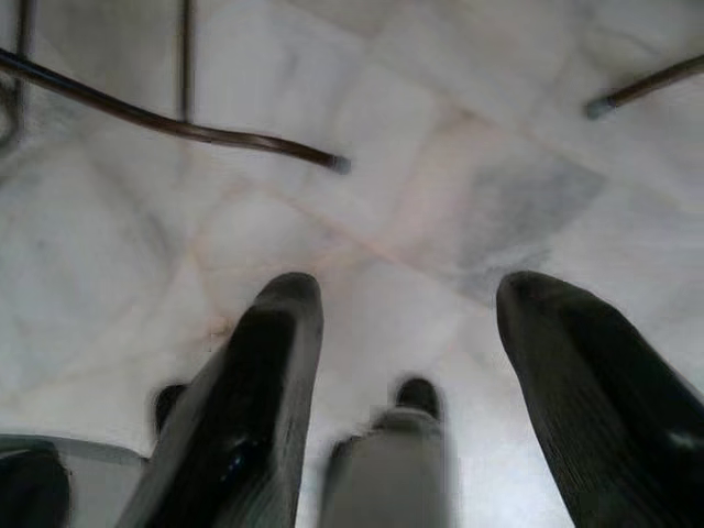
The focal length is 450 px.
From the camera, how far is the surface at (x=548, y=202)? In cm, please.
roughly 65.0 cm

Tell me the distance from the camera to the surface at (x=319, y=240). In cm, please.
roughly 67.8 cm

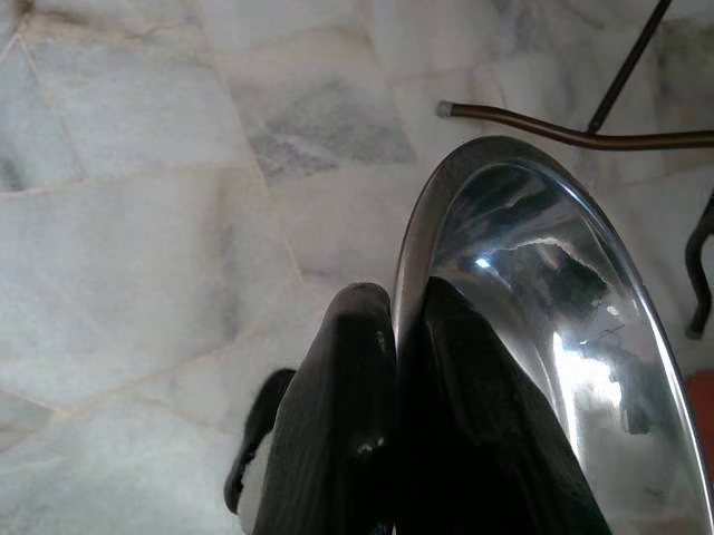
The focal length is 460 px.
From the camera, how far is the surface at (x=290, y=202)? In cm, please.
roughly 70.1 cm

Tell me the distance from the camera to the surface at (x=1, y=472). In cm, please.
roughly 55.9 cm

